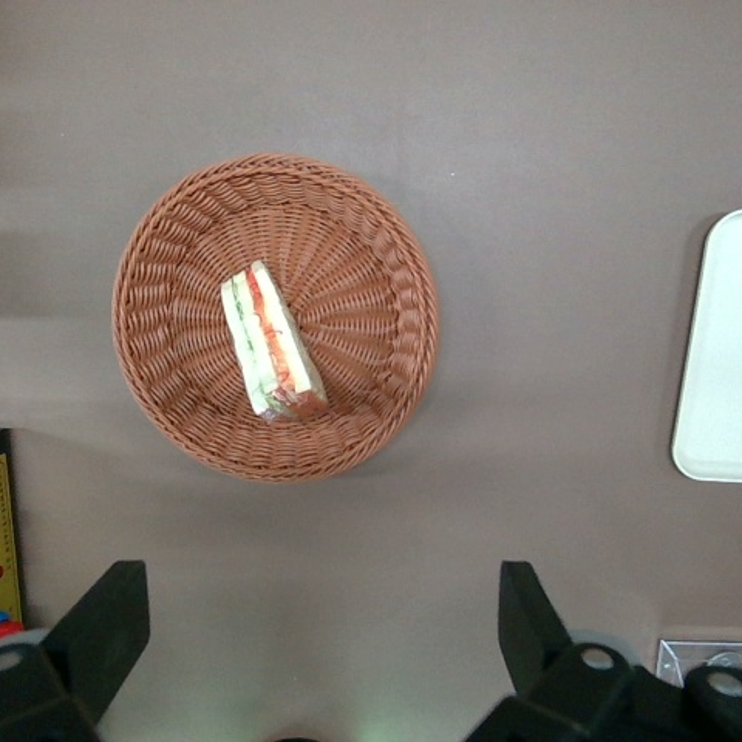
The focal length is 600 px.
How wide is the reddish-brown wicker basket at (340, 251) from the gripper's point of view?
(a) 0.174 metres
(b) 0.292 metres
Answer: b
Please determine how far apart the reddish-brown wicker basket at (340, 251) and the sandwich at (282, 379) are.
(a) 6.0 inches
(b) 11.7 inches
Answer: a
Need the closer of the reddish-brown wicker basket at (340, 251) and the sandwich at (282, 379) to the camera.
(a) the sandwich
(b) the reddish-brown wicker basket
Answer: a
